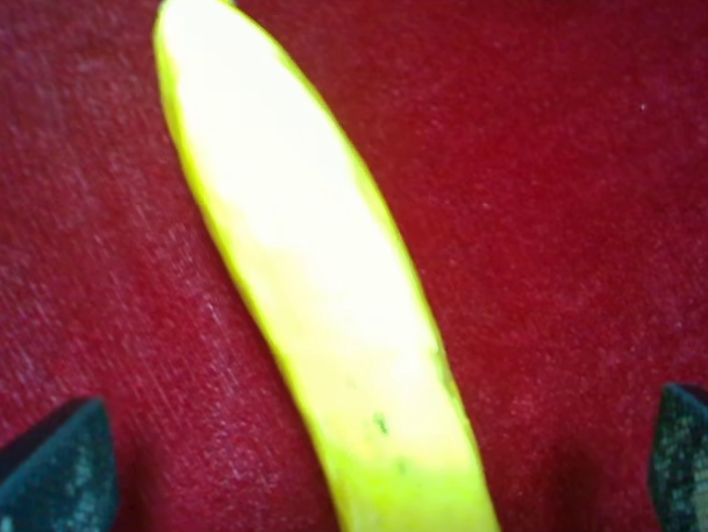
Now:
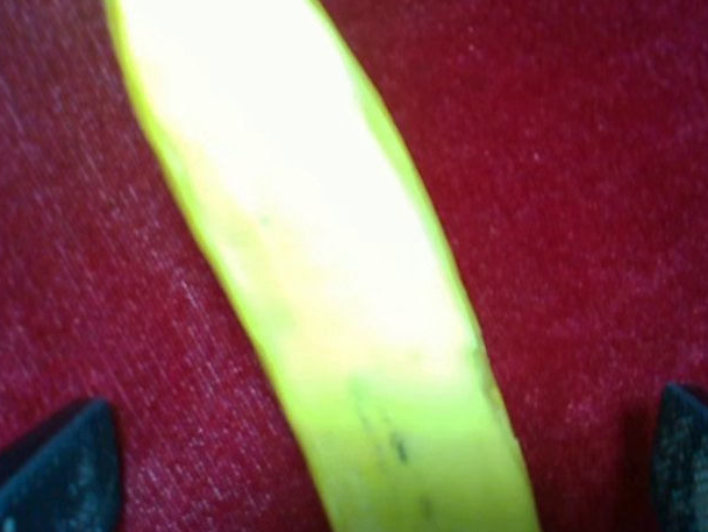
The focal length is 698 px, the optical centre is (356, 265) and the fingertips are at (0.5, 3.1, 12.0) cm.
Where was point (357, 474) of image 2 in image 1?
[350, 445]
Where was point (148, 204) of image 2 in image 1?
[183, 243]
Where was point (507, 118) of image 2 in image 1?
[462, 175]
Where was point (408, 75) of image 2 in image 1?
[386, 143]
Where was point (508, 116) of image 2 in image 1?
[463, 174]
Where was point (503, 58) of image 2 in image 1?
[459, 130]
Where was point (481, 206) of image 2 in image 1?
[443, 243]
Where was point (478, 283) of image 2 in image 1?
[441, 303]
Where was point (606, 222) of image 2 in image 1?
[540, 256]
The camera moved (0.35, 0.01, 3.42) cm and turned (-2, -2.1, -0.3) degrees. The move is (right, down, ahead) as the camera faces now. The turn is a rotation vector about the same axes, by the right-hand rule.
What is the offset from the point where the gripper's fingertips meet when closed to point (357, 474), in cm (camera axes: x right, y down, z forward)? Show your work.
Match in image 1: (350, 445)
Lens distortion: small
Corrected for the turn = (350, 445) rotated by (2, 2.1, 0.3) degrees = (375, 419)
Shift in y = 419 − 474 = -55 px
Pixels from centre = 419 − 265 = 154 px
Depth = (focal length × move down − pixels from centre × move ahead) ÷ shift = (698 × 0.01 − 154 × 3.42) ÷ (-55) = (6.98 − 526.68) ÷ (-55) = -519.7 ÷ (-55) = 9.4 cm
Right of the camera = (x − centre x) × depth ÷ focal length = (357 − 356) × 9.4 ÷ 698 = 0.0 cm
Down from the camera = (y − centre y) × depth ÷ focal length = (474 − 265) × 9.4 ÷ 698 = 2.8 cm
From the fingertips = (right, down, depth) − fingertips = (0.0, 2.8, 9.4) − (0.5, 3.1, 12.0) = (-0.5, -0.3, -2.6) cm
Would closing now pinch that exact spot? maybe
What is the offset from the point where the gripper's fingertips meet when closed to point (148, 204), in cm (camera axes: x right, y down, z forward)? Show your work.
Match in image 1: (183, 243)
Lens distortion: small
Corrected for the turn = (183, 243) rotated by (2, 2.1, 0.3) degrees = (210, 218)
Shift in x = 210 − 148 = 62 px
Pixels from centre = 210 − 356 = -146 px
Depth = (focal length × move right − pixels from centre × move ahead) ÷ shift = (698 × 0.35 − (-146) × 3.42) ÷ 62 = (244.3 − (-499.32)) ÷ 62 = 743.62 ÷ 62 = 12.0 cm
Right of the camera = (x − centre x) × depth ÷ focal length = (148 − 356) × 12.0 ÷ 698 = -3.6 cm
Down from the camera = (y − centre y) × depth ÷ focal length = (204 − 265) × 12.0 ÷ 698 = -1.0 cm
From the fingertips = (right, down, depth) − fingertips = (-3.6, -1.0, 12.0) − (0.5, 3.1, 12.0) = (-4.1, -4.1, 0.0) cm
Would closing now pinch that exact spot? no
